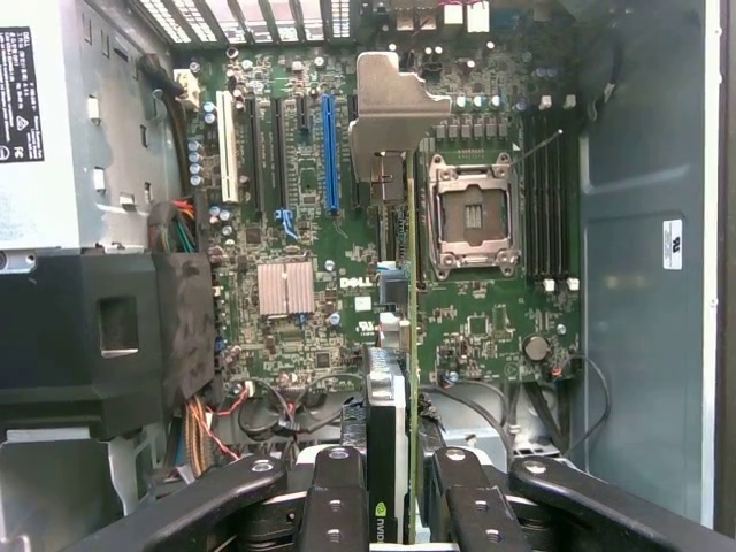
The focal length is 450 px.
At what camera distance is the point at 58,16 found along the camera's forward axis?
0.721 ft

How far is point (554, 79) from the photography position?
36.9 cm

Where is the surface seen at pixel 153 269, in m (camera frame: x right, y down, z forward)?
(-0.121, -0.007, 0.255)

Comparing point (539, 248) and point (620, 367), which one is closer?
point (620, 367)

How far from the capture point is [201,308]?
1.066ft

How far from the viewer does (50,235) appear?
0.733 ft

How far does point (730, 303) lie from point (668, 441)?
0.333ft

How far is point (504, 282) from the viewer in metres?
0.38

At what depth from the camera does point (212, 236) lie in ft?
1.20

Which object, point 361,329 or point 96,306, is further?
point 361,329

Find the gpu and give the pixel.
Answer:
[389, 392]

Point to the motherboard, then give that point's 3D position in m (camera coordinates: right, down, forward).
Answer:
(311, 230), at (-0.046, -0.042, 0.372)

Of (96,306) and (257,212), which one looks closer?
(96,306)

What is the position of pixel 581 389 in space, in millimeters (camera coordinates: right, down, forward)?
(184, 93, 386)

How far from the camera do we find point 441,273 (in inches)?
14.86

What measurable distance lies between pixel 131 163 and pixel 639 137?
0.33 metres

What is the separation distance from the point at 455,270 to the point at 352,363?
117 mm

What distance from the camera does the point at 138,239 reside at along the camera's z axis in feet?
0.94

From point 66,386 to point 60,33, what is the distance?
176mm
